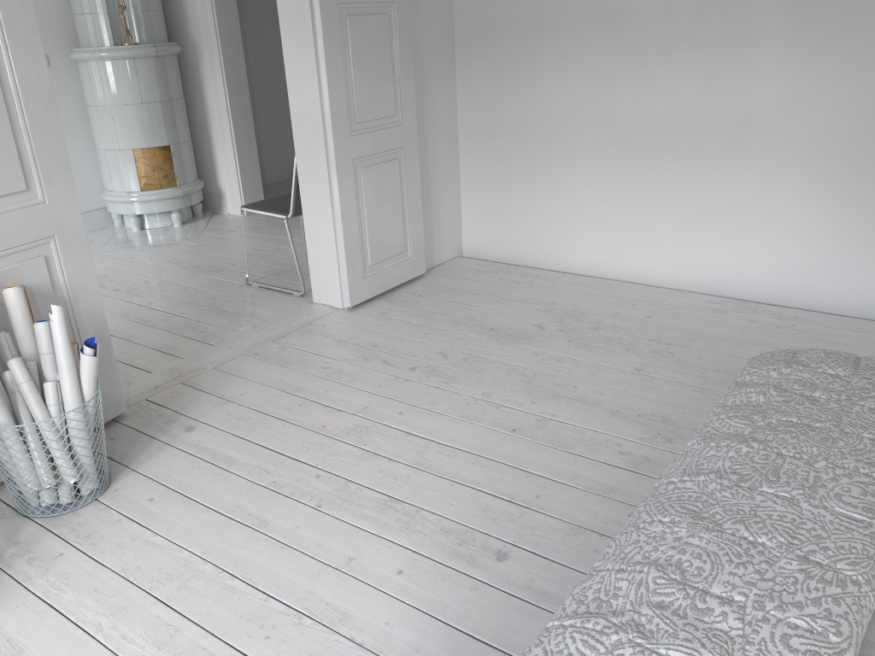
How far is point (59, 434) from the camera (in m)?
2.424
